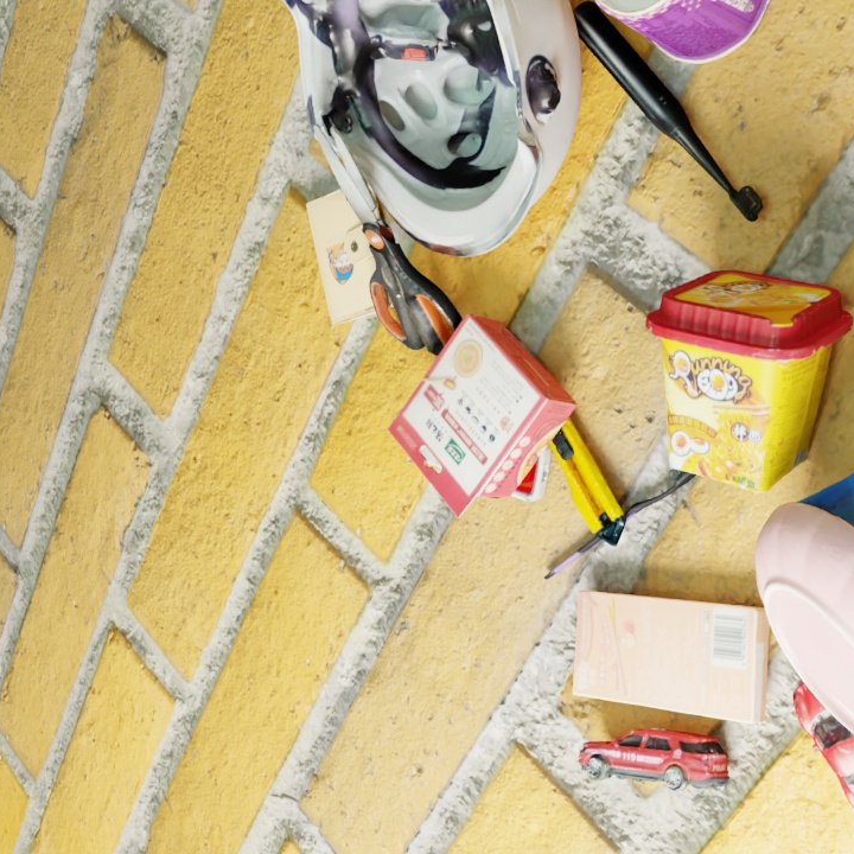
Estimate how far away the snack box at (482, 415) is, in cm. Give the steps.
Edges: (529, 351), (430, 484)
Physical span parallel to the image plane ≈ 13.5 cm
Span in pixels = √((529 - 430)² + (484 - 351)²) = 166 px
Focal length ≈ 1090 px
Depth = focal length × physical span / span in pixels = 1090 × 13.5 / 166 = 88.6 cm
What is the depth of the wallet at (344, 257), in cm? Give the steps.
Edges: (331, 192), (358, 319)
Physical span parallel to the image plane ≈ 11.8 cm
Span in pixels = √((358 - 331)² + (319 - 192)²) = 130 px
Depth = focal length × physical span / span in pixels = 1090 × 11.8 / 130 = 98.9 cm
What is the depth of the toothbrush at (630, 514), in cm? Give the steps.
Edges: (545, 575), (689, 474)
Physical span parallel to the image plane ≈ 14.0 cm
Span in pixels = √((689 - 545)² + (575 - 474)²) = 176 px
Depth = focal length × physical span / span in pixels = 1090 × 14.0 / 176 = 86.7 cm
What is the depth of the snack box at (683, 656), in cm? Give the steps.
Edges: (575, 649), (767, 667)
Physical span parallel to the image plane ≈ 14.8 cm
Span in pixels = √((767 - 575)² + (667 - 649)²) = 193 px
Depth = focal length × physical span / span in pixels = 1090 × 14.8 / 193 = 83.6 cm
